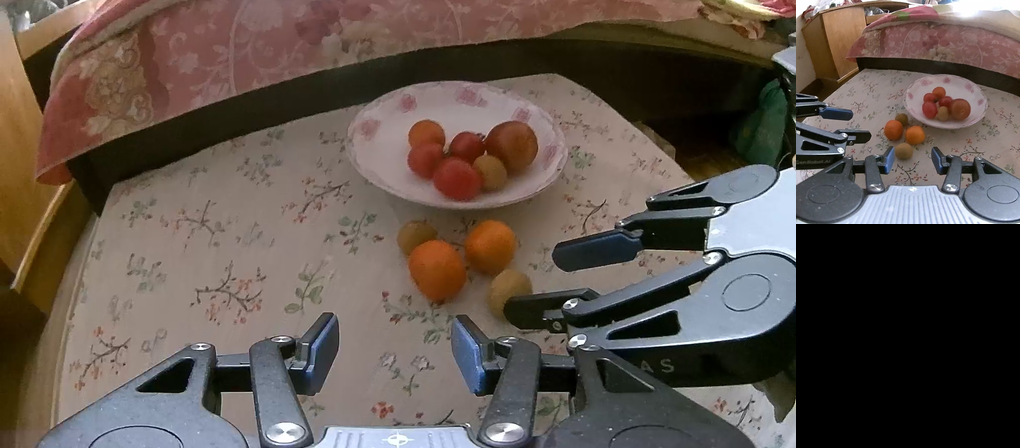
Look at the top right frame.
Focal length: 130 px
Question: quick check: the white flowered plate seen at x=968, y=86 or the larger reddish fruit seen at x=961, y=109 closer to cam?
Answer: The larger reddish fruit

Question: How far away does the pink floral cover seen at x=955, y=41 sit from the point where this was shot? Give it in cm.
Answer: 30.4 centimetres

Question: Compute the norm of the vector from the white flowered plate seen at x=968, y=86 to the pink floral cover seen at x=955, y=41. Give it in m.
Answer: 0.136 metres

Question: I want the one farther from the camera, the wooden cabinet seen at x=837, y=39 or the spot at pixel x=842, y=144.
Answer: The wooden cabinet seen at x=837, y=39

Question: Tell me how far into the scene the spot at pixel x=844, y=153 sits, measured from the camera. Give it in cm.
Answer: 10.0 centimetres

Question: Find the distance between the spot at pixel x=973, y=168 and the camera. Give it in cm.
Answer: 7.9 centimetres

